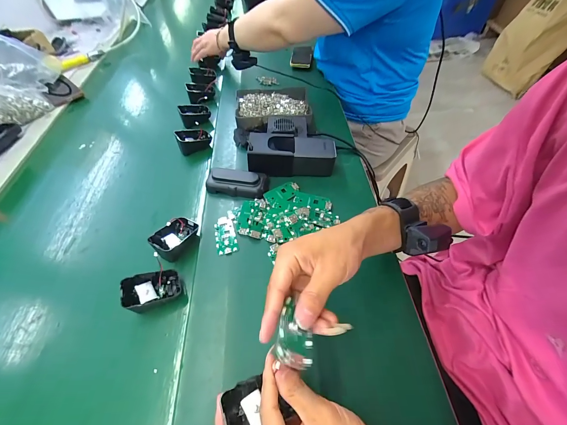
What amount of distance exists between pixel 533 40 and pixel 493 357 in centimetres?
232.9

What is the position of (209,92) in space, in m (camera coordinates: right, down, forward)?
(-0.187, -0.302, 0.657)

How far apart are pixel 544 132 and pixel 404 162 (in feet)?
2.491

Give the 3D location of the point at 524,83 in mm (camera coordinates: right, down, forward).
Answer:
(1654, -886, 1792)

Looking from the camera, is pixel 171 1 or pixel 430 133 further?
pixel 430 133

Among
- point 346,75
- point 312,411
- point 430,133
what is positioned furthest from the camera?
point 430,133

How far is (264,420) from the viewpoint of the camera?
211 millimetres

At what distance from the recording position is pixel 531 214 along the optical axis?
26.4cm

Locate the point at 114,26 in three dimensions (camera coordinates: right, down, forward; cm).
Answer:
(-66.0, -72.5, 101.9)

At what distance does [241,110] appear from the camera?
1.866ft

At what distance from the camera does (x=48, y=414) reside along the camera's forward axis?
31.2 centimetres

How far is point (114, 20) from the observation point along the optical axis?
3.336 ft

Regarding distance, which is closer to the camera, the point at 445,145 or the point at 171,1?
the point at 171,1

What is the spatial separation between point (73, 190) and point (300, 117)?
45.7 centimetres

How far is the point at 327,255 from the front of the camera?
0.254 meters

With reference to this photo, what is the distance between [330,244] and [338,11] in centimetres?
52.0

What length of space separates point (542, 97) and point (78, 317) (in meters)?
0.622

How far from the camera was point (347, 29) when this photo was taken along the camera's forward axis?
0.582m

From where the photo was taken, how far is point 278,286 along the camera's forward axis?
240mm

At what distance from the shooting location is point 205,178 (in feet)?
1.636

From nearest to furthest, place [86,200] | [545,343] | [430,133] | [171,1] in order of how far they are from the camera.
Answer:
[545,343] < [86,200] < [171,1] < [430,133]

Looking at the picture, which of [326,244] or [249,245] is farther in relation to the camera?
[249,245]

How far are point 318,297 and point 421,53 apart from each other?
68.4 centimetres
